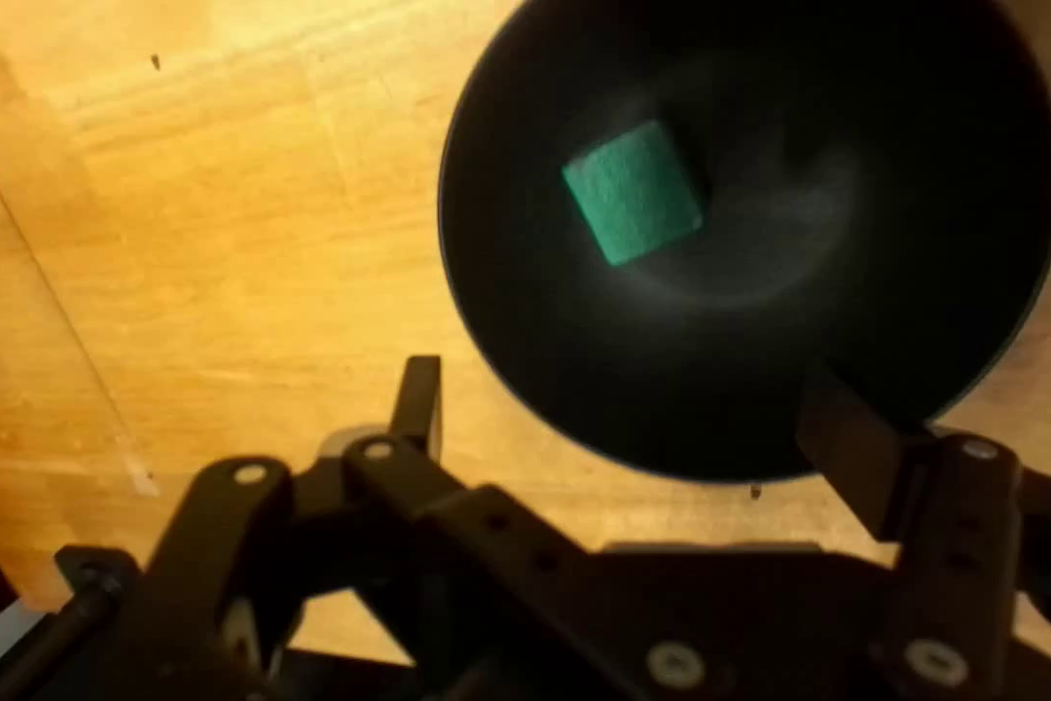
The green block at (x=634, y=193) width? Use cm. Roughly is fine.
4 centimetres, roughly.

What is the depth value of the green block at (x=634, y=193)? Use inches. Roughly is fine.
The camera is 10 inches from the green block at (x=634, y=193).

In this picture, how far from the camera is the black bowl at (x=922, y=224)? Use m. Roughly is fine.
Roughly 0.24 metres.

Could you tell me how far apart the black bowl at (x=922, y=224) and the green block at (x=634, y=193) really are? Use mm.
roughly 95 millimetres

